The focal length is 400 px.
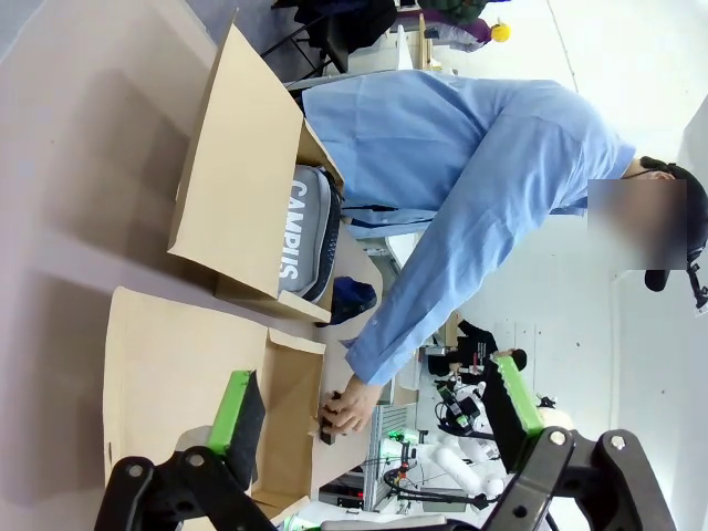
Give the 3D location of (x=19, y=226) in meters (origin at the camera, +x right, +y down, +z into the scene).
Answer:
(-0.248, -0.033, 0.221)

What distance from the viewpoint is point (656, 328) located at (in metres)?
2.789

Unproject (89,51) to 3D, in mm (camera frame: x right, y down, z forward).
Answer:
(-234, -194, 260)

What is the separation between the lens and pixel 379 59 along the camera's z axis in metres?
2.375

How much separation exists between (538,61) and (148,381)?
3295mm

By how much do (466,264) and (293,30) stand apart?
2.120 metres

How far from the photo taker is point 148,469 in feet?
0.280

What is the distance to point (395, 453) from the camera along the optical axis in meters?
2.113

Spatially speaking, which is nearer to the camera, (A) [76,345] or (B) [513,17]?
(A) [76,345]

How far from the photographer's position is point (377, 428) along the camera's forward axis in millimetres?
1980

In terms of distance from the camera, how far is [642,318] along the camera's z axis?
3037 millimetres

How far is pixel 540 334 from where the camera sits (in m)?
3.654

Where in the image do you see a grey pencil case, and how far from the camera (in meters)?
(311, 227), 0.574 meters

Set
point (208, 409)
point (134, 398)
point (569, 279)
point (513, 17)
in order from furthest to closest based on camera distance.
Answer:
1. point (569, 279)
2. point (513, 17)
3. point (208, 409)
4. point (134, 398)

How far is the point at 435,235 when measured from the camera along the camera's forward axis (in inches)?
24.33

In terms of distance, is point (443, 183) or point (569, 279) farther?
point (569, 279)

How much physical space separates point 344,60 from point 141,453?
2126 mm

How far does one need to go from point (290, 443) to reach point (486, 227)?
442 mm
